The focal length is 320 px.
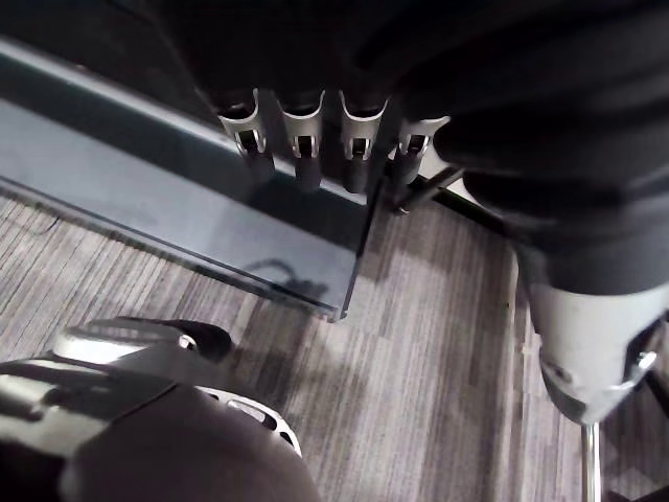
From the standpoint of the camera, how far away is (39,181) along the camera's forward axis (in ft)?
1.28

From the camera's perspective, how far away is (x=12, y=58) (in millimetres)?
406

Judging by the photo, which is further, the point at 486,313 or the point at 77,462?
the point at 486,313

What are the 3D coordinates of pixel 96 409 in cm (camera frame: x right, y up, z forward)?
(-8.9, -5.4, 11.4)

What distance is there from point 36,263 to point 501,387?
0.87 m

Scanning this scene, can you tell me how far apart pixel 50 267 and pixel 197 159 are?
0.923 ft

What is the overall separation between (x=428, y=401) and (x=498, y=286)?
325mm

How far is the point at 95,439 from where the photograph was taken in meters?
0.10

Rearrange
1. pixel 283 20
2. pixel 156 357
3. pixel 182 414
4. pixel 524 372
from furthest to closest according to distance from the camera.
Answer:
pixel 524 372
pixel 156 357
pixel 182 414
pixel 283 20

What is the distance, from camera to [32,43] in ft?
1.37

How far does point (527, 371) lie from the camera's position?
721mm

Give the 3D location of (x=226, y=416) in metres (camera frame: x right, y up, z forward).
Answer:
(-0.056, -0.074, 0.151)

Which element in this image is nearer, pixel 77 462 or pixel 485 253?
pixel 77 462

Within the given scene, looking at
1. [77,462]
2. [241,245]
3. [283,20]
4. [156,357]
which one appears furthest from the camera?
[241,245]

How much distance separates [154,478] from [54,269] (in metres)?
0.54

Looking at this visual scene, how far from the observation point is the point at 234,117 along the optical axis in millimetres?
113

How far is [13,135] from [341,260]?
0.45m

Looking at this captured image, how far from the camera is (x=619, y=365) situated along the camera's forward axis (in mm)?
100

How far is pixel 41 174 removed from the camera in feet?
1.28

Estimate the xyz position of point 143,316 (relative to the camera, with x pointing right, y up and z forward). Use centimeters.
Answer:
(-31.7, -8.9, 50.3)

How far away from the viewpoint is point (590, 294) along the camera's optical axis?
0.270 ft

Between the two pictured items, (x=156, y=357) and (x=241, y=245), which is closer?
(x=156, y=357)

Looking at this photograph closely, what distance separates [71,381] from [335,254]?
1.238 ft
